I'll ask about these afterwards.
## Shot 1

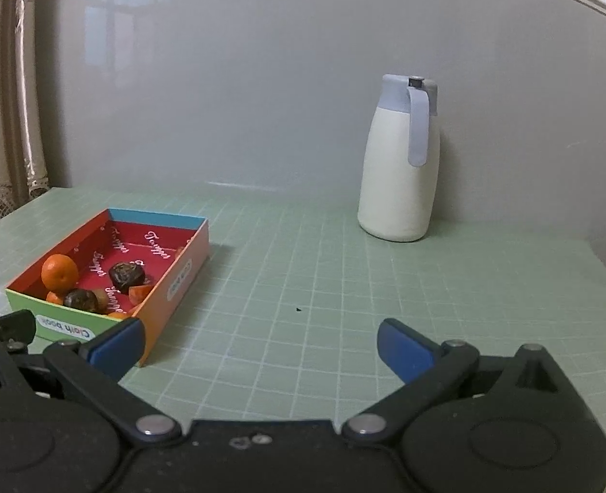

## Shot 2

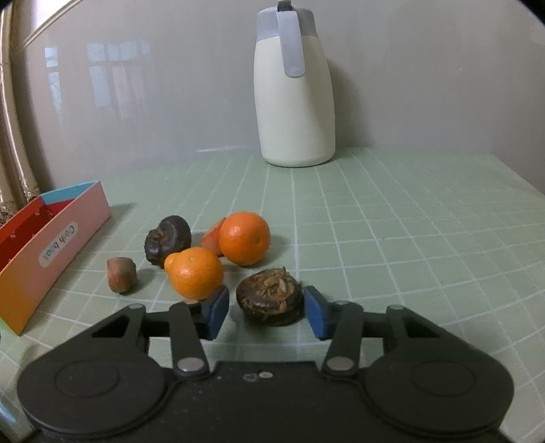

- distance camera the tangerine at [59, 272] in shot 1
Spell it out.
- Thirty-one centimetres
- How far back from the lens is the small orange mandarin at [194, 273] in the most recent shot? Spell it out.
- Seventeen centimetres
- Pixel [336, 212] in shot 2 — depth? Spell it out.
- Twenty-seven centimetres
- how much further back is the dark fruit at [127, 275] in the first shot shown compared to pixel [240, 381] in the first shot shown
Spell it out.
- Nine centimetres
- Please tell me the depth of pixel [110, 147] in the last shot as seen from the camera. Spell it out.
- Fifty-three centimetres
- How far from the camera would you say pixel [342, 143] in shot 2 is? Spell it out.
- Forty-nine centimetres
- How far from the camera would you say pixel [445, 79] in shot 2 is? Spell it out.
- Thirty-seven centimetres
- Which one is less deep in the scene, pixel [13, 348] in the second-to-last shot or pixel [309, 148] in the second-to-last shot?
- Pixel [13, 348] in the second-to-last shot
